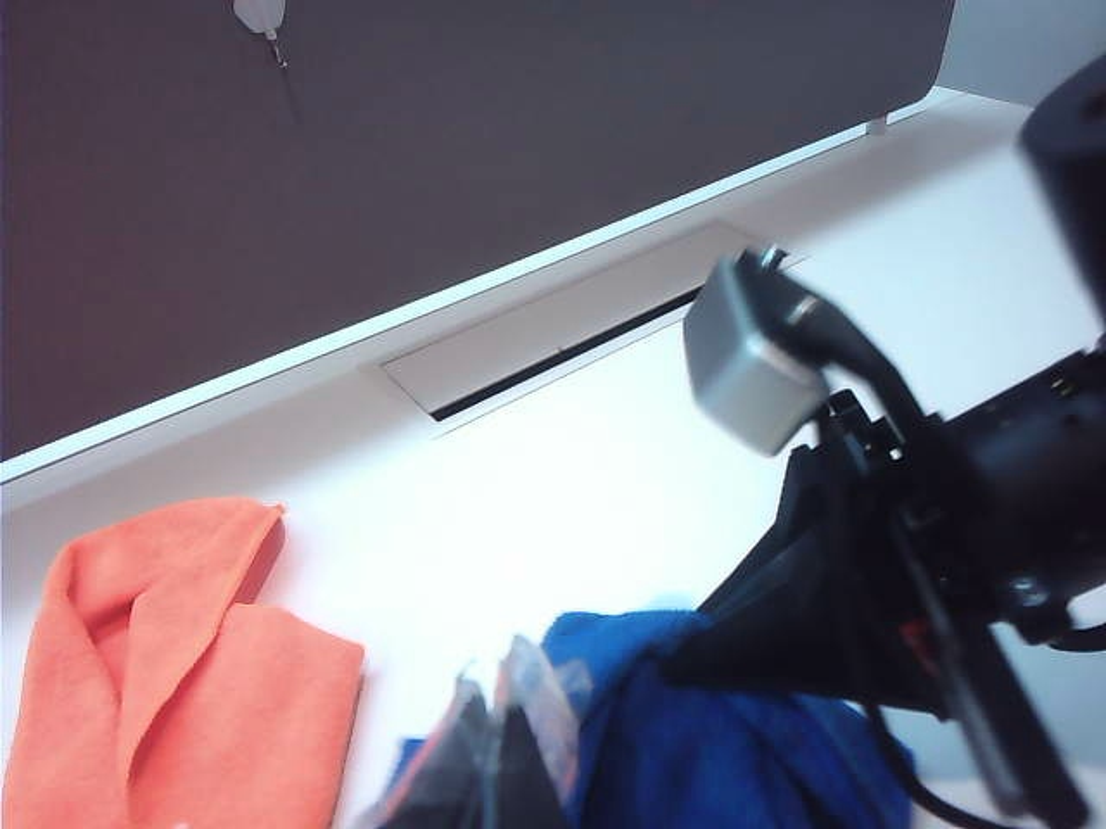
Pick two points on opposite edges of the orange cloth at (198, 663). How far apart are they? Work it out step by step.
Actual size ≈ 16.5 cm
Endpoints: (26, 663), (362, 663)
Size in pixels = 362 − 26 = 336 px
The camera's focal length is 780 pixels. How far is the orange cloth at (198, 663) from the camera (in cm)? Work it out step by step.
Depth = focal length × actual size ÷ size in pixels = 780 × 16.5 ÷ 336 = 38.3 cm
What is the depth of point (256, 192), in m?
0.523
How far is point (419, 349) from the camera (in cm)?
62.6
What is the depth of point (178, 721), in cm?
36.3
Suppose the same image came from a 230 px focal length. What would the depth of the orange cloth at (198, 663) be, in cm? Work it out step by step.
Depth = focal length × actual size ÷ size in pixels = 230 × 16.5 ÷ 336 = 11.3 cm
